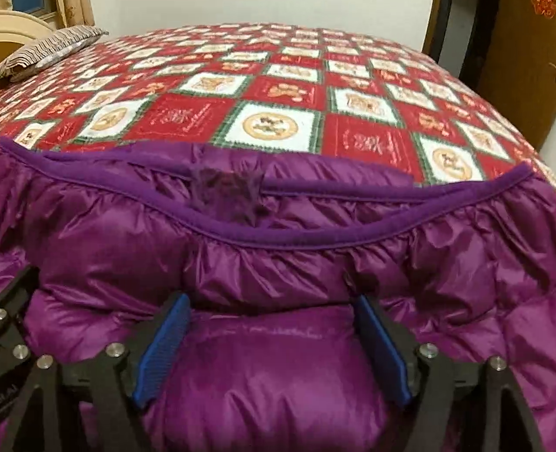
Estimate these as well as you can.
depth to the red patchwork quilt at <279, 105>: 272 mm
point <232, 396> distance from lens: 68 mm
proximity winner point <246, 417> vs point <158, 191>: point <246, 417>
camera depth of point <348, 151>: 227 mm
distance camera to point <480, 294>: 91 mm
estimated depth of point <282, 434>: 60 mm
